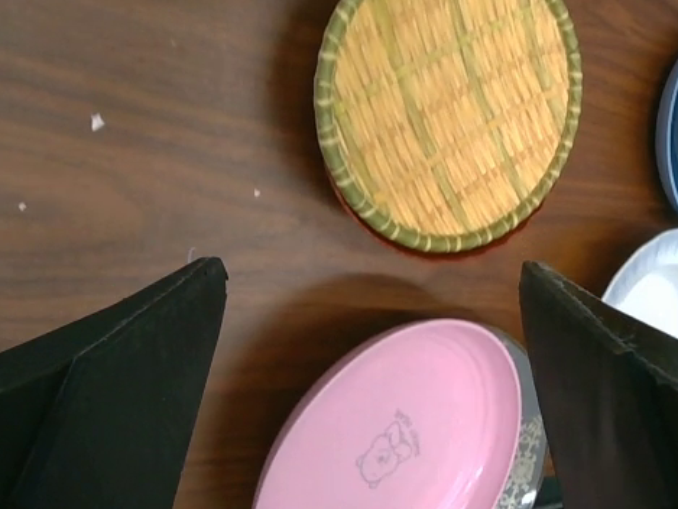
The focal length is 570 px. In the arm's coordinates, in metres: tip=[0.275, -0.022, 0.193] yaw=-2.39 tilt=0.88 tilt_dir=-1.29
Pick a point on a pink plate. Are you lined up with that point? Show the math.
Pink plate: at (404, 431)
Going straight down, the gripper lands at: (222, 193)
Error right in the image ≈ 0.106 m
Error up in the image ≈ -0.156 m
Image right, in the arm's axes = (cos(yaw), sin(yaw)) = (cos(-2.39), sin(-2.39)) = (-0.731, -0.683)
Image up, in the arm's axes = (-sin(yaw), cos(yaw)) = (0.683, -0.731)
Move = error right × image right + error up × image up = 0.106 × (-0.731, -0.683) + (-0.156) × (0.683, -0.731) = (-0.184, 0.042) m
Goal = tip + move = (0.275, -0.022) + (-0.184, 0.042) = (0.091, 0.020) m
Distance to move = √((-0.184)² + 0.042²) = 0.189 m
Lined up (within 0.02 m)? 0.189 ≥ 0.02, so no
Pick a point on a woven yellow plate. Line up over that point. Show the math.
Woven yellow plate: at (448, 75)
Going straight down, the gripper lands at: (222, 193)
Error right in the image ≈ 0.121 m
Error up in the image ≈ 0.066 m
Image right, in the arm's axes = (cos(yaw), sin(yaw)) = (cos(-2.39), sin(-2.39)) = (-0.731, -0.683)
Image up, in the arm's axes = (-sin(yaw), cos(yaw)) = (0.683, -0.731)
Move = error right × image right + error up × image up = 0.121 × (-0.731, -0.683) + 0.066 × (0.683, -0.731) = (-0.043, -0.131) m
Goal = tip + move = (0.275, -0.022) + (-0.043, -0.131) = (0.232, -0.153) m
Distance to move = √((-0.043)² + (-0.131)²) = 0.138 m
Lined up before the move (within 0.02 m)? 0.138 ≥ 0.02, so no
